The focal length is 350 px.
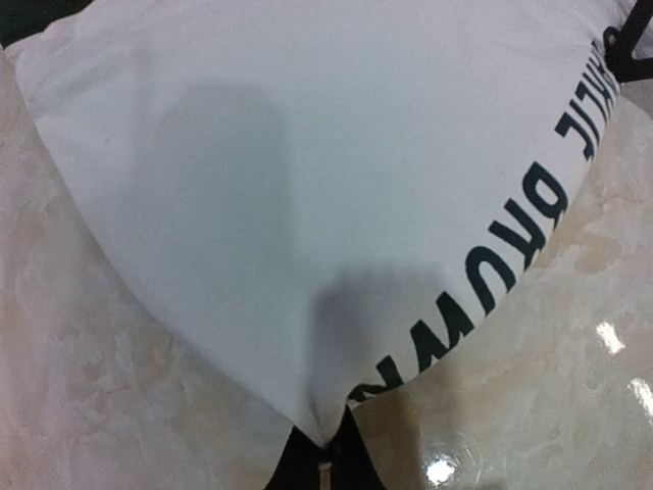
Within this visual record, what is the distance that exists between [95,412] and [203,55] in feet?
0.461

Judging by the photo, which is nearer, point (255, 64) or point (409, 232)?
point (409, 232)

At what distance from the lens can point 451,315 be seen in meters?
0.086

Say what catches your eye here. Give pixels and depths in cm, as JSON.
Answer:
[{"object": "T-shirt", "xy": [306, 184], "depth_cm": 10.1}]

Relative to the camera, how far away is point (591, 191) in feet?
0.368

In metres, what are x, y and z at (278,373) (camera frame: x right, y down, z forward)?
(-0.012, 0.036, 0.088)

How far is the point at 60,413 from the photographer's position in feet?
0.313

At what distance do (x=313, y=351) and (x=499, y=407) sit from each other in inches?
2.60

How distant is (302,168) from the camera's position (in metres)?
0.102

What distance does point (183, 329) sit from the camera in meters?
0.100

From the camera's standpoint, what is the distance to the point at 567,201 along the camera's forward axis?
0.095 metres

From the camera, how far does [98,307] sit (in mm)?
105

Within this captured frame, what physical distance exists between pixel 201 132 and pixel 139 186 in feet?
0.092

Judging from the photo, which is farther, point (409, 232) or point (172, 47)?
point (172, 47)

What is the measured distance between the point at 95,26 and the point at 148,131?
89 mm

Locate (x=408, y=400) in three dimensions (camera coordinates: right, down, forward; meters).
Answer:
(0.026, 0.049, 0.097)

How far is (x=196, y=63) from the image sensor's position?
0.382ft
